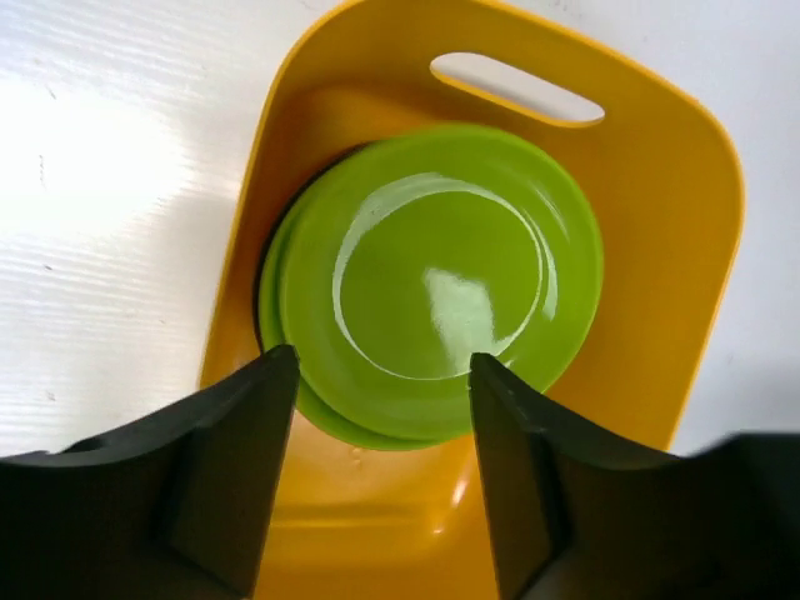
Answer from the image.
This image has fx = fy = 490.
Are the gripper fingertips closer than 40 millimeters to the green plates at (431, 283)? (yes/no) No
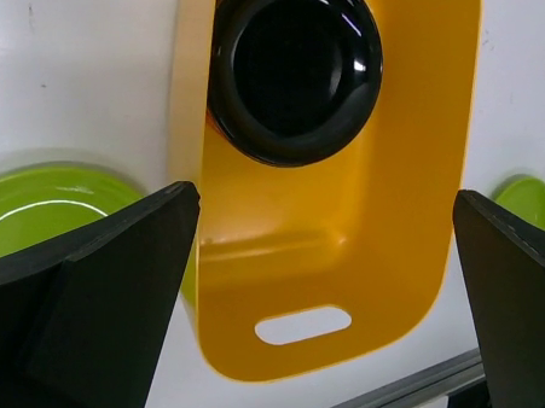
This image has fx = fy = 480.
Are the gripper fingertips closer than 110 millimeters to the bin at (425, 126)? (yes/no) No
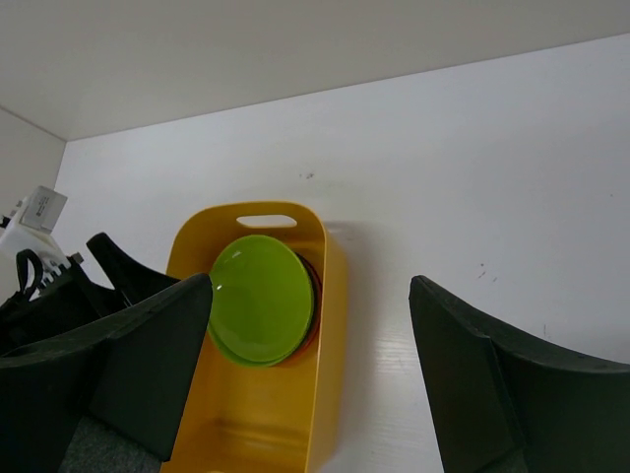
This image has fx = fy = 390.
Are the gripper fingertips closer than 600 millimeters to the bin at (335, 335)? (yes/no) Yes
